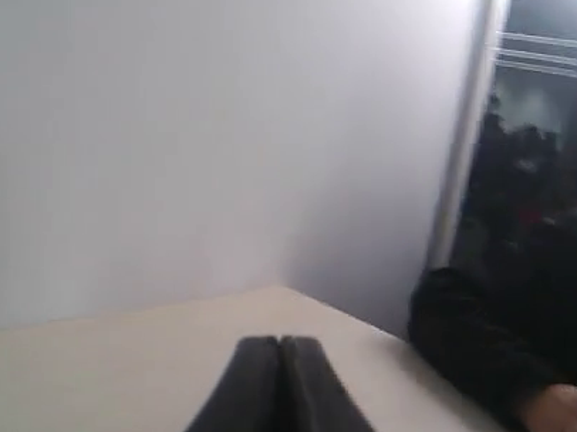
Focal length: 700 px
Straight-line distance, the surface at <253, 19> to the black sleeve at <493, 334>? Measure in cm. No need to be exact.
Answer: 50 cm.
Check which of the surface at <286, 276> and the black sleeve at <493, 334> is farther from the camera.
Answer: The surface at <286, 276>.
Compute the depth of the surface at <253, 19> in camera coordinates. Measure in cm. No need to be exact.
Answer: 92 cm.
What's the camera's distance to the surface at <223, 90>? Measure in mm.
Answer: 920 mm.
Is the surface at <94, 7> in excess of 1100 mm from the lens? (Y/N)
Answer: N.
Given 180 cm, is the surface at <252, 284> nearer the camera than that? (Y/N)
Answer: Y.
